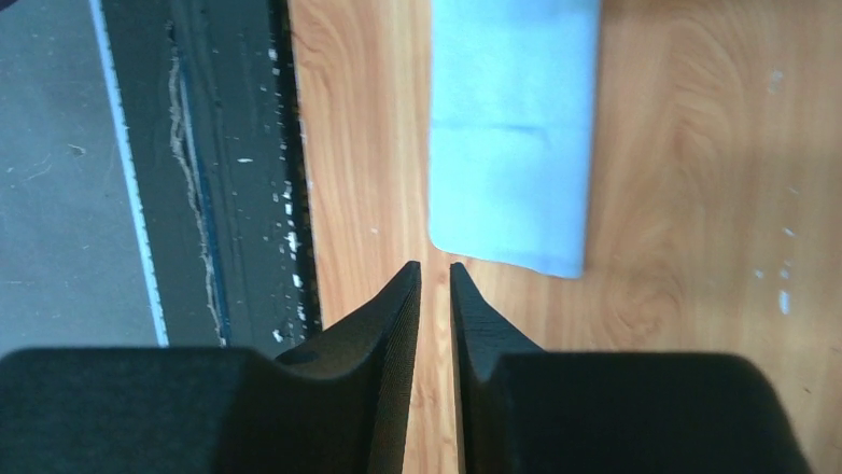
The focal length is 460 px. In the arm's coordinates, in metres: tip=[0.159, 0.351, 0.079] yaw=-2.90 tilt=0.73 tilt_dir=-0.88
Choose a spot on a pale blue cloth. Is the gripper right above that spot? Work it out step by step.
Pale blue cloth: pixel (515, 4)
Going straight down, the gripper lands at: (489, 228)
Error right in the image ≈ 0.010 m
Error up in the image ≈ 0.091 m
Image right, in the arm's axes = (cos(yaw), sin(yaw)) = (cos(-2.90), sin(-2.90)) = (-0.971, -0.239)
Image up, in the arm's axes = (-sin(yaw), cos(yaw)) = (0.239, -0.971)
Move = error right · image right + error up · image up = 0.010 · (-0.971, -0.239) + 0.091 · (0.239, -0.971) = (0.012, -0.091) m
Goal = tip + move = (0.159, 0.351) + (0.012, -0.091) = (0.171, 0.260) m
Distance to move = √(0.012² + (-0.091)²) = 0.092 m
Lined up (within 0.02 m)? 0.092 ≥ 0.02, so no
